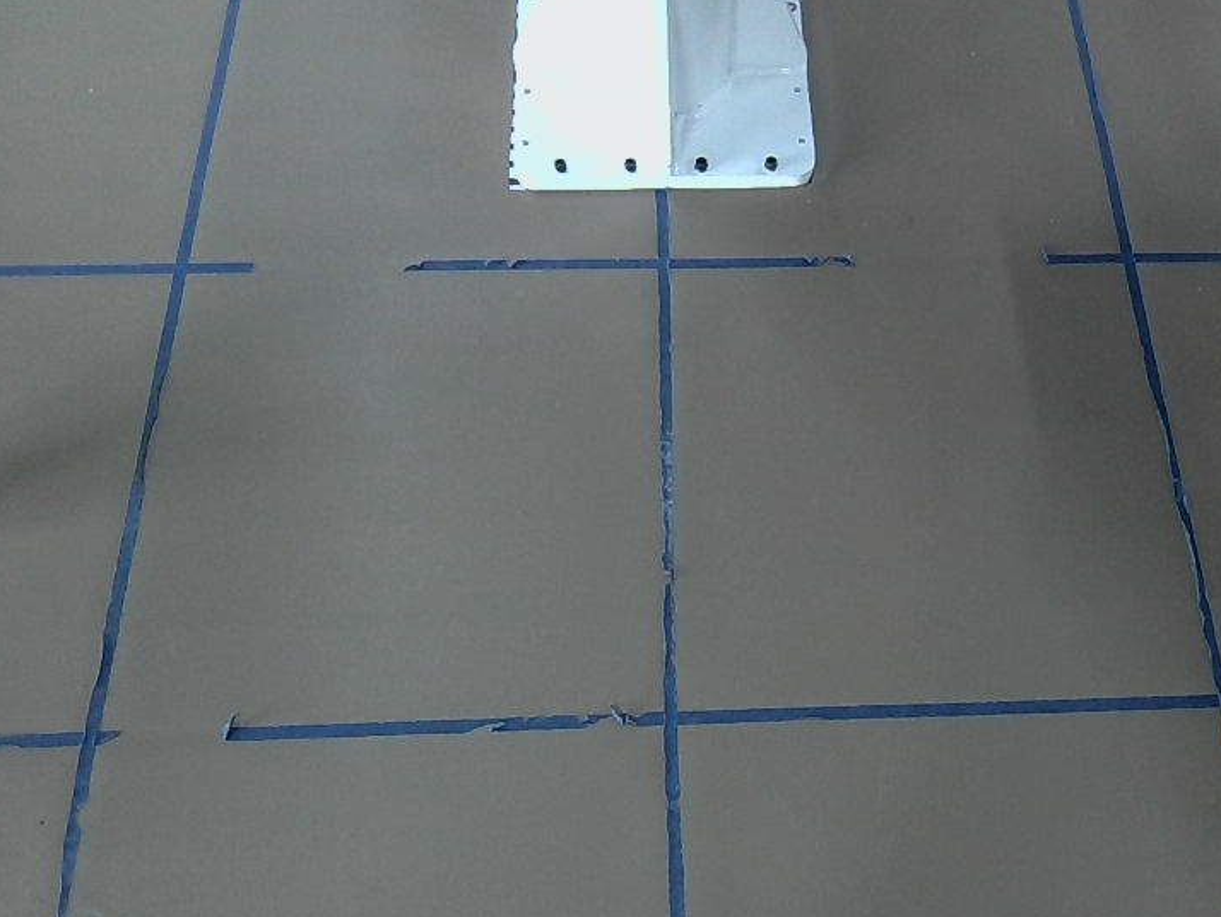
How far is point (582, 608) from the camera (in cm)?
86.9
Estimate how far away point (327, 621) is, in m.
0.852
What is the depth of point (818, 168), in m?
1.041
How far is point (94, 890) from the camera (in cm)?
77.7
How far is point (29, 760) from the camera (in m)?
0.806
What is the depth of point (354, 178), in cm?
101.6
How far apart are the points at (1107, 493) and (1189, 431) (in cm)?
9.6
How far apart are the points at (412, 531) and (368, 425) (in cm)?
10.2
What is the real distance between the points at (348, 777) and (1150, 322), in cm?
73.1
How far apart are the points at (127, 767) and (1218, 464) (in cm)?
83.4
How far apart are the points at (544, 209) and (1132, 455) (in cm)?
53.2
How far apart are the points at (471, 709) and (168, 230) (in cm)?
50.3
